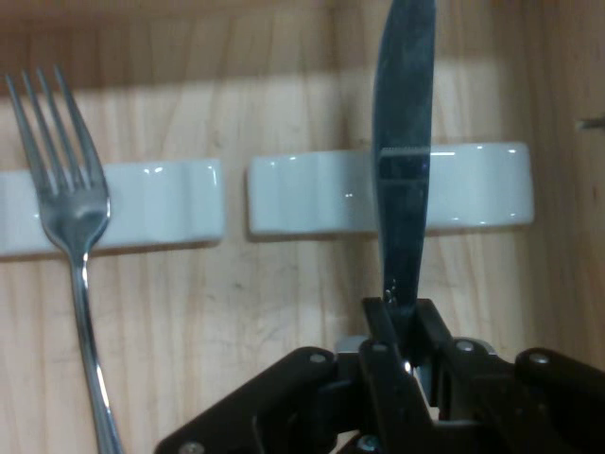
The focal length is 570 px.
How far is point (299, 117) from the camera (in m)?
0.228
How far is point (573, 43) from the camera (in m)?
0.212
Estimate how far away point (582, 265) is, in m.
0.220
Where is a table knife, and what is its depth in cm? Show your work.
Pixel: (404, 143)
Edge pixels: (374, 158), (430, 160)
Size in the image = √((430 - 374)² + (160 - 158)²) = 56 px
Physical size ≈ 1.6 cm
Depth = focal length · physical size / size in the image = 570 · 1.6 / 56 = 16.3 cm
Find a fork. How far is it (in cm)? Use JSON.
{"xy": [70, 218], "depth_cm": 21.8}
